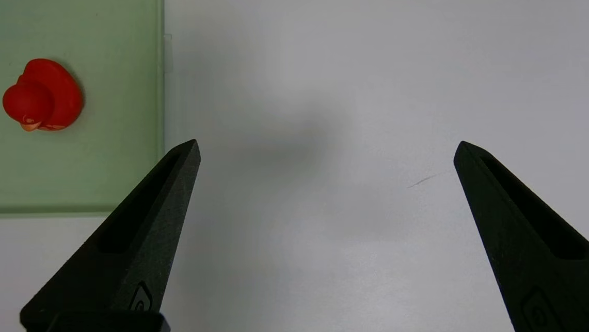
Query: How far back from the lens is the spot at [237, 238] (centimetres)?
Result: 25.9 cm
Query: The spot at [506, 231] is less than 20 cm from camera, true?
Result: yes
Query: How far do you reckon the spot at [526, 137] is from the spot at [506, 231] (centimetres)?
Result: 22.8 cm
Query: distance camera the spot at [396, 181]
Measure in centimetres.
Result: 26.1 cm
Query: Distance of the spot at [580, 80] from the lens (centimetres)?
Result: 26.6 cm
Query: What is the distance between the camera and the spot at [526, 137] (centimetres)?
Result: 26.3 cm
Query: Find the depth of the spot at [357, 65]. Measure in centimetres.
Result: 26.5 cm
